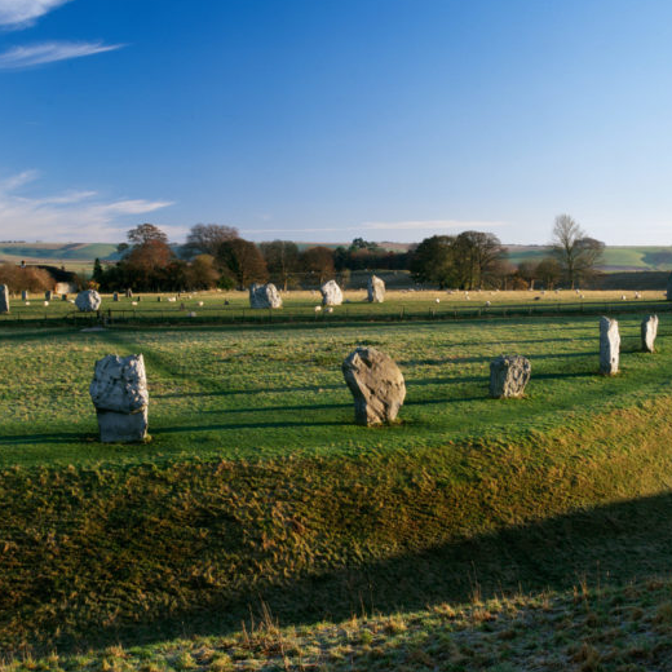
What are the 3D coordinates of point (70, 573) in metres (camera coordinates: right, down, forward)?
(-5.30, 4.74, 12.85)

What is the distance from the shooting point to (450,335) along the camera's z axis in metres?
38.5

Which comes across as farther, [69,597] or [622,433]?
[622,433]

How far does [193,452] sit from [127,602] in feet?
15.2

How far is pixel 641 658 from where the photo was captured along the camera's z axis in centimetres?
873

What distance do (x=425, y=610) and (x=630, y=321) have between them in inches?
1558

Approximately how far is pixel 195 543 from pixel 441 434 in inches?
306

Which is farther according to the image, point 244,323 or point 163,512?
point 244,323

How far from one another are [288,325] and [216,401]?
73.1 ft

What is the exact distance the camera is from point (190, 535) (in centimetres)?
1384

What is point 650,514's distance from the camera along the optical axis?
651 inches

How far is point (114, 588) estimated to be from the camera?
12.6m

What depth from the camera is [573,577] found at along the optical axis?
1381 cm

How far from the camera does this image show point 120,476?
15.1 m

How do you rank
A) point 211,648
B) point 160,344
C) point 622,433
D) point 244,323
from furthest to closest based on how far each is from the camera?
point 244,323, point 160,344, point 622,433, point 211,648

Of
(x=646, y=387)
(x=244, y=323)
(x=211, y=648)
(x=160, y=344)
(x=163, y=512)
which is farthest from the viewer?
(x=244, y=323)

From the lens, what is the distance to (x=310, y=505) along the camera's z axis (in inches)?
587

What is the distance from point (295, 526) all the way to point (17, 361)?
21.2 meters

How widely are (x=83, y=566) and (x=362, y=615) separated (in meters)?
5.70

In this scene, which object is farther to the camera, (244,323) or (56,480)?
(244,323)

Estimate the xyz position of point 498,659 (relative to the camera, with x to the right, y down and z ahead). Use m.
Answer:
(2.42, 4.83, 9.43)

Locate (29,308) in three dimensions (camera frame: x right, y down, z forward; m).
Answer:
(-24.73, -2.22, 52.39)

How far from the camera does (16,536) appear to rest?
13427 millimetres
